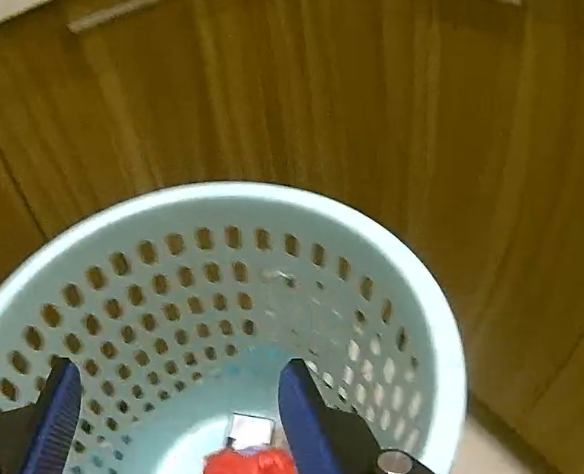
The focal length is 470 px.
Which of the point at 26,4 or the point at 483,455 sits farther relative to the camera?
the point at 483,455

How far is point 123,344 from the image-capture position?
33.7cm

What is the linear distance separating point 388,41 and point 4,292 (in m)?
0.509

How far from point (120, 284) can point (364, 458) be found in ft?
0.884

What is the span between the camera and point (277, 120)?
71.7cm

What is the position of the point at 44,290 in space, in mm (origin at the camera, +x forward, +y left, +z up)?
(270, 157, -34)

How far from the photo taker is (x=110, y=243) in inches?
11.76

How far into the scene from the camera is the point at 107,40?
47.4cm

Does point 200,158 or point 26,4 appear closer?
point 26,4

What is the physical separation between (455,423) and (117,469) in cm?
27.8

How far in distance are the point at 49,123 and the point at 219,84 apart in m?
0.239

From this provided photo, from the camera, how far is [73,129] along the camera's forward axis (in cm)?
49.9

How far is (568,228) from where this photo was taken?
0.470 meters

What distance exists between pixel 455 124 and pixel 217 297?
36.3 centimetres

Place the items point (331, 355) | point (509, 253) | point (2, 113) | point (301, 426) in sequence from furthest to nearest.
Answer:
1. point (509, 253)
2. point (2, 113)
3. point (331, 355)
4. point (301, 426)

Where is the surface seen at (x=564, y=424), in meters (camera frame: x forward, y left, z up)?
(0.593, -0.436, -0.268)

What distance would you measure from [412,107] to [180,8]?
1.027 feet

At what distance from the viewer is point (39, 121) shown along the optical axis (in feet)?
1.525

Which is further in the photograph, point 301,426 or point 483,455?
point 483,455

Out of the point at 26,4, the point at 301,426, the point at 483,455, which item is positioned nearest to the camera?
the point at 301,426

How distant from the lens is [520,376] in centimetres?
64.3

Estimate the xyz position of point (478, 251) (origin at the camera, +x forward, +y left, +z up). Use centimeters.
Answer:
(61.2, -25.9, -1.7)

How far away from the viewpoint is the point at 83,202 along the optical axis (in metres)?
0.556
